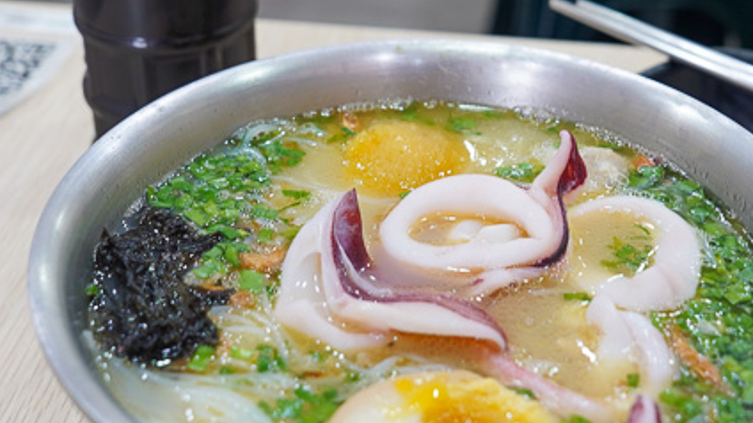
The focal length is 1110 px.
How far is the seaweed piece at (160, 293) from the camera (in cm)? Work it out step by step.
Edges: (148, 202), (148, 365)
Real span ≈ 4.3 cm
Span in the image = 365 - 202 = 163 px
Distance = focal length × real span / span in the image = 1110 × 4.3 / 163 = 29.3 cm
